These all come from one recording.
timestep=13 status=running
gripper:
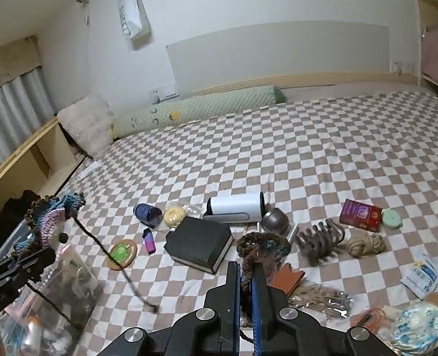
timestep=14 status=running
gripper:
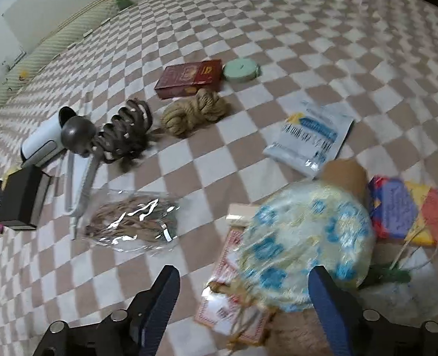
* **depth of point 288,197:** 155 millimeters
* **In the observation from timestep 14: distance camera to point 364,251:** 105 millimeters
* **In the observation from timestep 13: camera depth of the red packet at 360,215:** 410 millimeters
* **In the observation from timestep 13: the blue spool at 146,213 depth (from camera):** 584 millimeters
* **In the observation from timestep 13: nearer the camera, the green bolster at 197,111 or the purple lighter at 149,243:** the purple lighter
